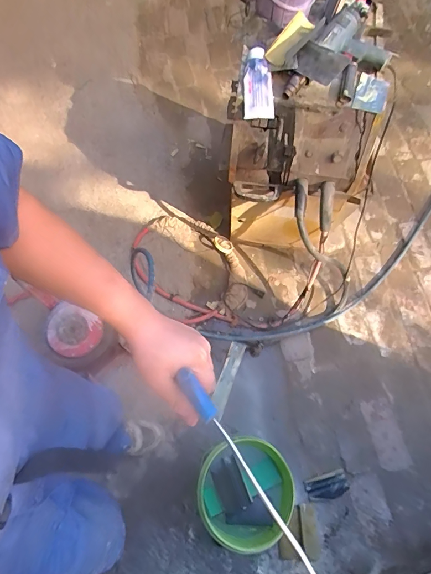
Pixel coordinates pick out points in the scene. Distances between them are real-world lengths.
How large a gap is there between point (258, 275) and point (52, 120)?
128.3 centimetres

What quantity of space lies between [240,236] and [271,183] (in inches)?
16.07

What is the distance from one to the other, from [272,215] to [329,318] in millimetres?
458

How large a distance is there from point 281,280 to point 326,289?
0.181 meters

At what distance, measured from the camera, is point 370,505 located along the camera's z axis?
4.074 feet

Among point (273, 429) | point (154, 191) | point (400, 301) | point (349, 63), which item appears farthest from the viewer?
point (154, 191)

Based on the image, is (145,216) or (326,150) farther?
(145,216)

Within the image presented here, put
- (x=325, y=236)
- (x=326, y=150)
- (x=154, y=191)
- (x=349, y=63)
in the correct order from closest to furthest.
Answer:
(x=349, y=63)
(x=326, y=150)
(x=325, y=236)
(x=154, y=191)

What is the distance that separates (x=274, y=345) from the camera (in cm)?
145.3

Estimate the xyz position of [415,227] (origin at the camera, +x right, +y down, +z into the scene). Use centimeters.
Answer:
(86.1, -26.1, 163.1)

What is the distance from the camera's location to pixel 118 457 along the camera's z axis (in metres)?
1.291

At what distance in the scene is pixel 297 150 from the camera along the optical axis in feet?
3.322

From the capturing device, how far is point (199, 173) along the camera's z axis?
5.677ft

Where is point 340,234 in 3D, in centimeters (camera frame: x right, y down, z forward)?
(54.1, -23.1, 163.6)

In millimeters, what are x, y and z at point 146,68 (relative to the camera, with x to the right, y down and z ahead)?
(-377, -1190, 1978)

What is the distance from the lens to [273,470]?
46.18 inches

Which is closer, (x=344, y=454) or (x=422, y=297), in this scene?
(x=344, y=454)

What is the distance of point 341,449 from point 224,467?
421 millimetres

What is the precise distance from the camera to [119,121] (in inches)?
70.55

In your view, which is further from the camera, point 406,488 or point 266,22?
point 406,488

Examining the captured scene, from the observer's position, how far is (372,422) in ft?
4.388

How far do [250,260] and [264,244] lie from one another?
0.088m

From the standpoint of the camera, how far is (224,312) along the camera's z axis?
149.0 centimetres
